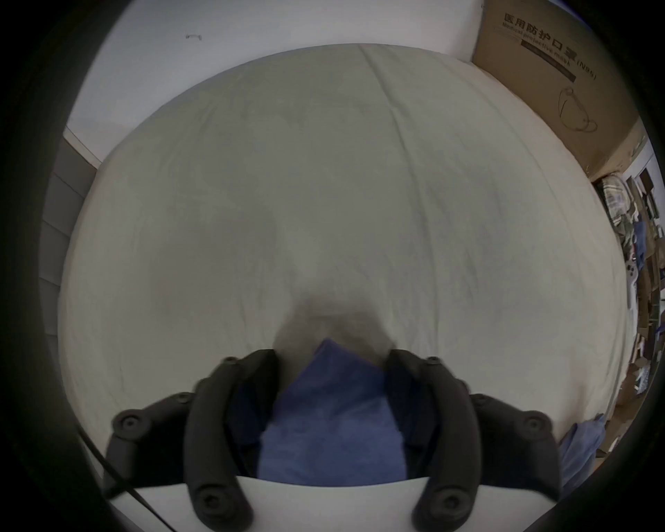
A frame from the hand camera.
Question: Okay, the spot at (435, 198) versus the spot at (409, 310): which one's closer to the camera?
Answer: the spot at (409, 310)

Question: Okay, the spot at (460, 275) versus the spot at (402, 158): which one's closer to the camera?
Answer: the spot at (460, 275)

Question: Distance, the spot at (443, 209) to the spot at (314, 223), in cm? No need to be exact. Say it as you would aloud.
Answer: nine centimetres

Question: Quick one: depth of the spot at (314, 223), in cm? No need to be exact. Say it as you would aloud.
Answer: thirteen centimetres

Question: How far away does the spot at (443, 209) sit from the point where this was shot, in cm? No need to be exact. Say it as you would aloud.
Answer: thirteen centimetres

